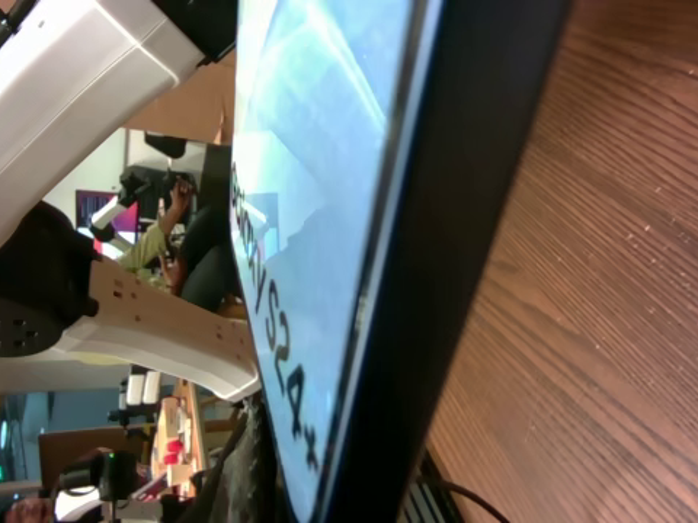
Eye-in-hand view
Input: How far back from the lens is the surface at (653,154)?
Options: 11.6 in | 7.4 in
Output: 11.6 in
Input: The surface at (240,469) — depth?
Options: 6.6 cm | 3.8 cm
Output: 6.6 cm
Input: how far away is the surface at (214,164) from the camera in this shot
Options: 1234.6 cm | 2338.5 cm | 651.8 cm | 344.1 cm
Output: 344.1 cm
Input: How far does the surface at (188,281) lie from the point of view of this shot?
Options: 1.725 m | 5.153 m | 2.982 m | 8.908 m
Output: 1.725 m
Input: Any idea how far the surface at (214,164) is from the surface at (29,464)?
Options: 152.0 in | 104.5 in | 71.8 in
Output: 104.5 in
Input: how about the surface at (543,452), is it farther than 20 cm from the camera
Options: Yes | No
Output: Yes
